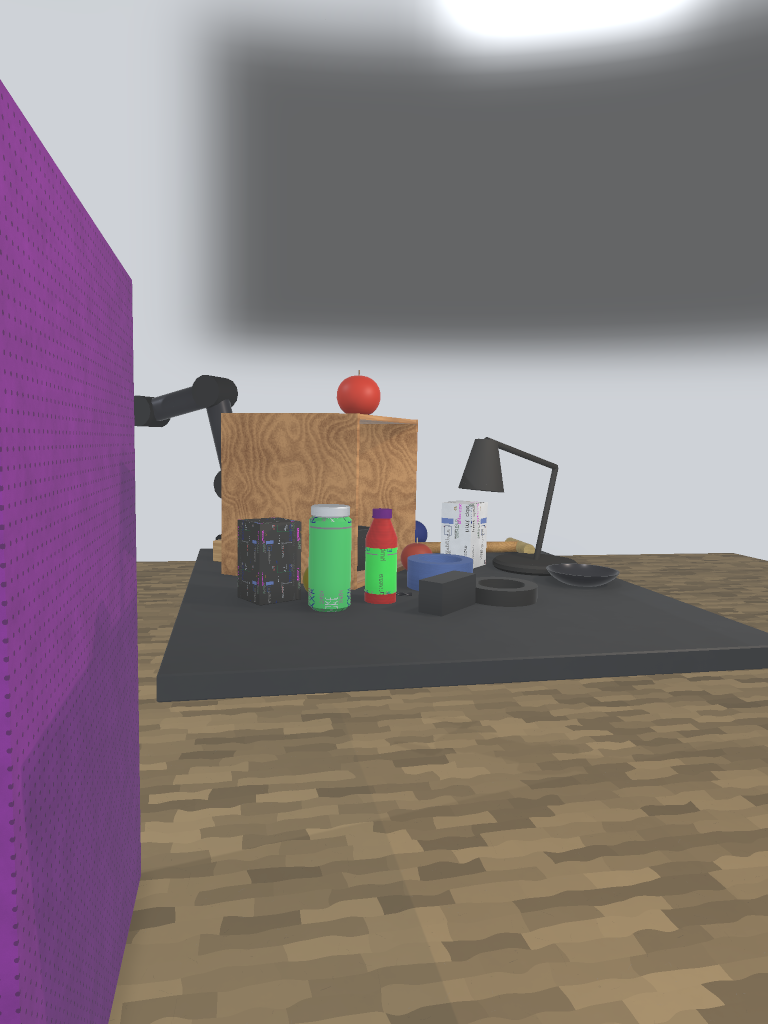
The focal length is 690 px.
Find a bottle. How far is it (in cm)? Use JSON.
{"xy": [381, 559], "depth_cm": 103.4}
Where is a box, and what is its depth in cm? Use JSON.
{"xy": [465, 530], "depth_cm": 134.2}
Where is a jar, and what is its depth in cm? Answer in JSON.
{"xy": [329, 557], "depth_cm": 97.2}
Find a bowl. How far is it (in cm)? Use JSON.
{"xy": [582, 571], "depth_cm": 127.7}
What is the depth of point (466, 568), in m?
1.14
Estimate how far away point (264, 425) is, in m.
1.19
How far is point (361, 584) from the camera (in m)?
1.16
